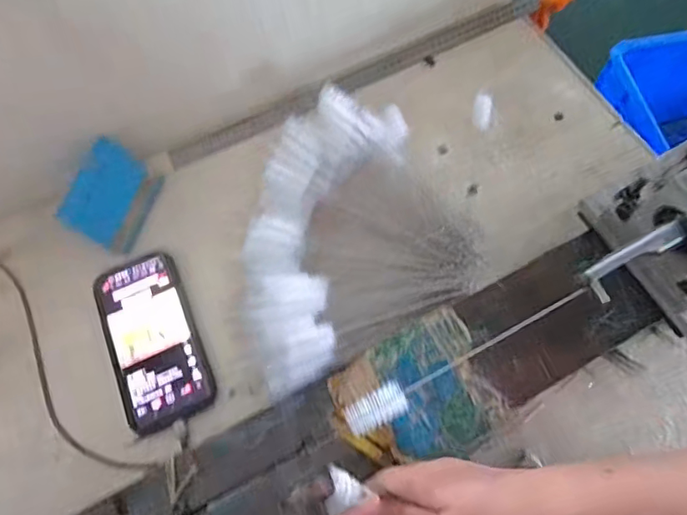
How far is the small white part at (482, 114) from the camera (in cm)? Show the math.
Edges: (484, 93), (481, 131)
Physical size across the view ≈ 4.5 cm
Size in pixels = √((484 - 481)² + (131 - 93)²) = 38 px
Focal length ≈ 520 px
Distance from the camera = focal length · physical size / size in pixels = 520 · 4.5 / 38 = 61.6 cm
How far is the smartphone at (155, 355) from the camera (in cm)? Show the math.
Edges: (124, 263), (178, 420)
Physical size across the view ≈ 15.9 cm
Size in pixels = √((178 - 124)² + (420 - 263)²) = 166 px
Distance from the camera = focal length · physical size / size in pixels = 520 · 15.9 / 166 = 49.8 cm
